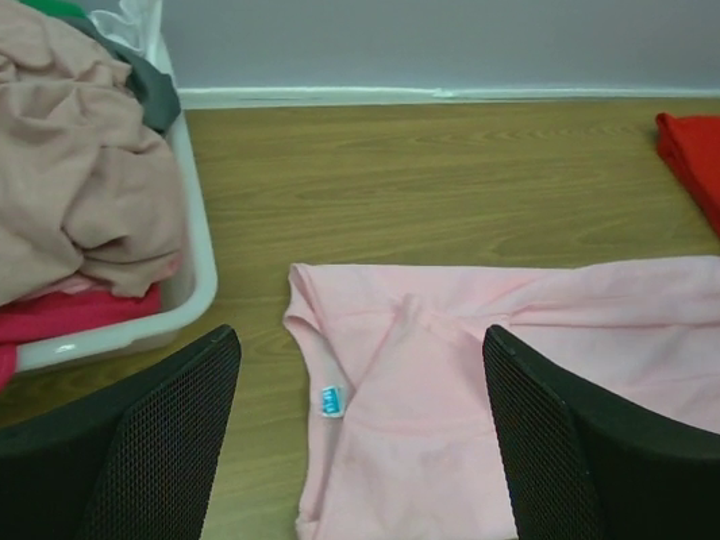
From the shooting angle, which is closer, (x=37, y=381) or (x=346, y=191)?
(x=37, y=381)

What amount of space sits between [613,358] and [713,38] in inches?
21.45

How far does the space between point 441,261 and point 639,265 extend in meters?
0.232

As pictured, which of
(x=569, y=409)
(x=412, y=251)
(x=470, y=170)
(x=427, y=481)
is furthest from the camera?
(x=470, y=170)

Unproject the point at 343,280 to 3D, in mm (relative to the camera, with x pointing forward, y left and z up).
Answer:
(509, 15, -10)

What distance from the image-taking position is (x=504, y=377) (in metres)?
0.129

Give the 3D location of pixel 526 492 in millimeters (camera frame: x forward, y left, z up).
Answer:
(109, -35, -47)

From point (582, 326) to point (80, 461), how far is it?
52.3cm

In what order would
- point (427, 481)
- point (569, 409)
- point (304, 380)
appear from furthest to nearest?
point (304, 380) → point (427, 481) → point (569, 409)

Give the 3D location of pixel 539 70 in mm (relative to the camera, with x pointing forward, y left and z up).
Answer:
(720, -249, 276)

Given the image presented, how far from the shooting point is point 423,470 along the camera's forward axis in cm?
42.0

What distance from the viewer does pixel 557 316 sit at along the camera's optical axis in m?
0.527

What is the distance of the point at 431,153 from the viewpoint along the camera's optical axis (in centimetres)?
63.3

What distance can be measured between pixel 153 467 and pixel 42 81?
0.329 m

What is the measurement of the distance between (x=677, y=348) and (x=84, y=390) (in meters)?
0.554

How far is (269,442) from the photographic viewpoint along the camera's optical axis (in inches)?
16.70

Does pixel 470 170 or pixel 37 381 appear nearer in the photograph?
pixel 37 381

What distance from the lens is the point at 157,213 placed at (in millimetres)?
371

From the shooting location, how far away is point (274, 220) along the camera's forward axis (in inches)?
21.40

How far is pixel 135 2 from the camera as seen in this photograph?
1.573 feet

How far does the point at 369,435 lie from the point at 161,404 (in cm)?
34.3

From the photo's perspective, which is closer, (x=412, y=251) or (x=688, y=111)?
(x=412, y=251)

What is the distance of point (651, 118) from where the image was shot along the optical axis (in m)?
0.746
